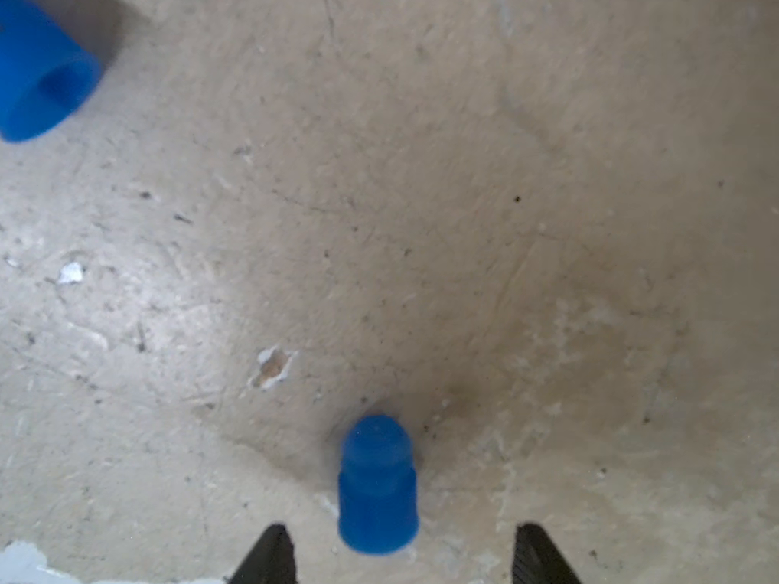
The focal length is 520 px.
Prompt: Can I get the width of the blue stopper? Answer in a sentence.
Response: It's about 1.5cm across.

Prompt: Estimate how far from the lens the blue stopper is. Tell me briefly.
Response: Approximately 9.7cm.

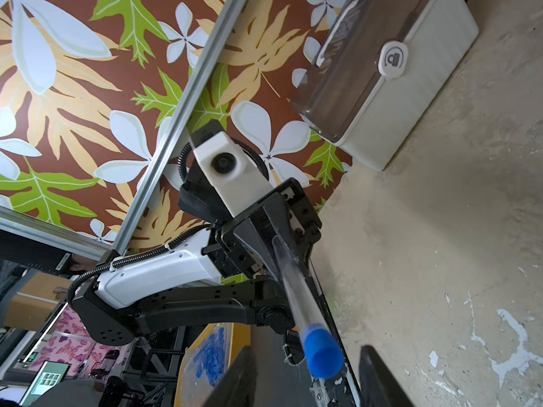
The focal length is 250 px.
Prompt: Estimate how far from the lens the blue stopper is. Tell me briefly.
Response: Approximately 8.8cm.

